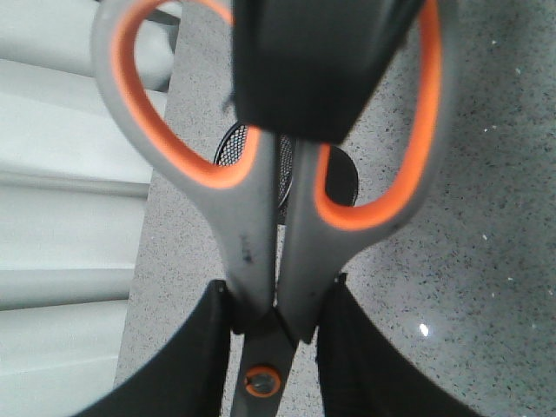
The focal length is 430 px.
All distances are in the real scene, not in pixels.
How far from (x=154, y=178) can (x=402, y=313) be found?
1.189 feet

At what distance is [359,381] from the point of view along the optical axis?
71 mm

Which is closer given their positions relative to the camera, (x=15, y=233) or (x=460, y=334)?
(x=460, y=334)

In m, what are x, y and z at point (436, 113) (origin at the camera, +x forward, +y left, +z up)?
(0.084, -0.031, 0.015)

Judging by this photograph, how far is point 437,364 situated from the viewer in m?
0.307

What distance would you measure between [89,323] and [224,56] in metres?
0.365

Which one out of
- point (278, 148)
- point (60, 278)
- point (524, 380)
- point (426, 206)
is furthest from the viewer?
point (60, 278)

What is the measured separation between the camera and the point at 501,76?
311 mm

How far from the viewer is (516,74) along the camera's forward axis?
0.305m

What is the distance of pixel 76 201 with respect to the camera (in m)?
0.522

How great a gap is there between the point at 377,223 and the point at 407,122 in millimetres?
277

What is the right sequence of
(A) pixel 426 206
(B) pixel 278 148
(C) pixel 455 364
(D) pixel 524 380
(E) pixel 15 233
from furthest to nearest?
(E) pixel 15 233 → (A) pixel 426 206 → (C) pixel 455 364 → (D) pixel 524 380 → (B) pixel 278 148

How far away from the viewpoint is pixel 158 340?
49.9cm

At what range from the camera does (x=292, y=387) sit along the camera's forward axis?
14.88 inches

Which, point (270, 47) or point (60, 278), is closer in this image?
point (270, 47)

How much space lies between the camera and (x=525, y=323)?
0.909 feet

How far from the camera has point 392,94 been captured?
1.195ft

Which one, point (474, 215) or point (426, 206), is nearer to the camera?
point (474, 215)

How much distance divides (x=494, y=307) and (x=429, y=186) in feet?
0.786

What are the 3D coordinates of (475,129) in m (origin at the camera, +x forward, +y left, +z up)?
(0.316, -0.144, 0.046)

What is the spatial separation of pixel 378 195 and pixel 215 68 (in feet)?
0.900

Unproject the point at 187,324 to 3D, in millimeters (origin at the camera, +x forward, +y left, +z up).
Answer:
(88, 19, -27)

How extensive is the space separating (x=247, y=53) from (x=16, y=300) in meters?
0.528
